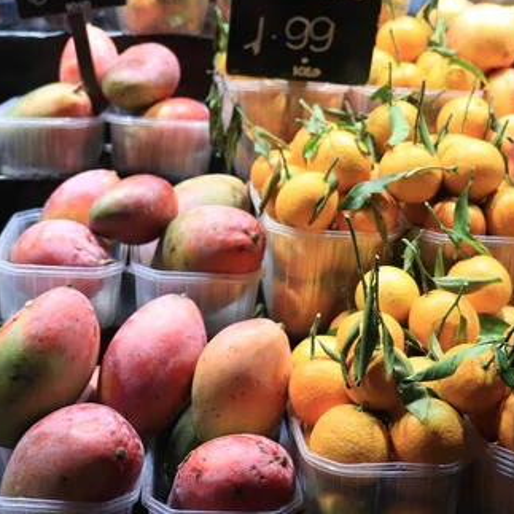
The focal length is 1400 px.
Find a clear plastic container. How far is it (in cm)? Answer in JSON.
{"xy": [315, 272], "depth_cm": 121.4}
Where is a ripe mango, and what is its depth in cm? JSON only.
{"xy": [35, 365], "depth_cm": 110.1}
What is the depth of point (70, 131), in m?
1.418
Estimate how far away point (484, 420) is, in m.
1.084
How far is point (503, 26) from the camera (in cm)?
134.5
